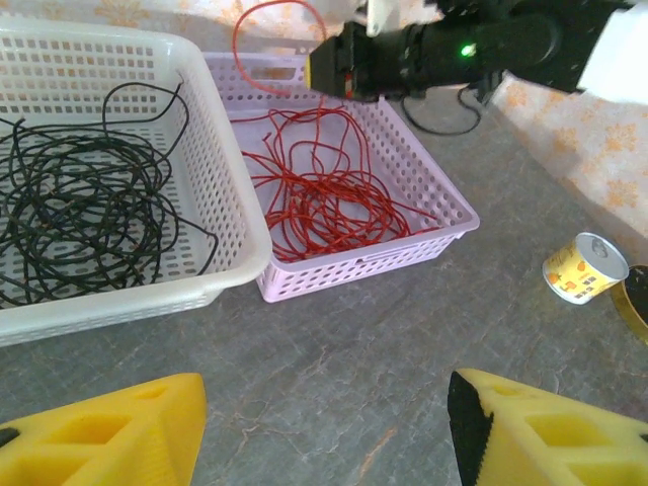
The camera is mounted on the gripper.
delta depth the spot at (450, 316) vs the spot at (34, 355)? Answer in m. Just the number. 0.140
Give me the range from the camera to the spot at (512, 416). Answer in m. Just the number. 0.068
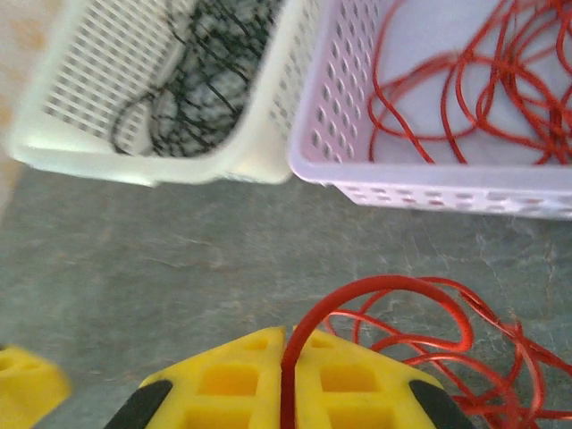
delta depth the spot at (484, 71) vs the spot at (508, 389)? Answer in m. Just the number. 0.056
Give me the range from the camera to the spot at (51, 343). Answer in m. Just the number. 0.349
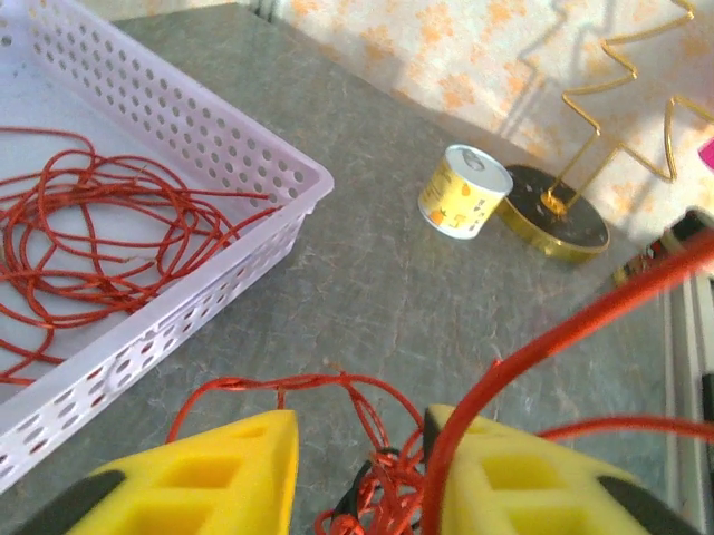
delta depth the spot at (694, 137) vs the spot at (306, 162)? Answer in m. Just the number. 0.214
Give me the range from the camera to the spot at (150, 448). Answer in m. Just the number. 0.231
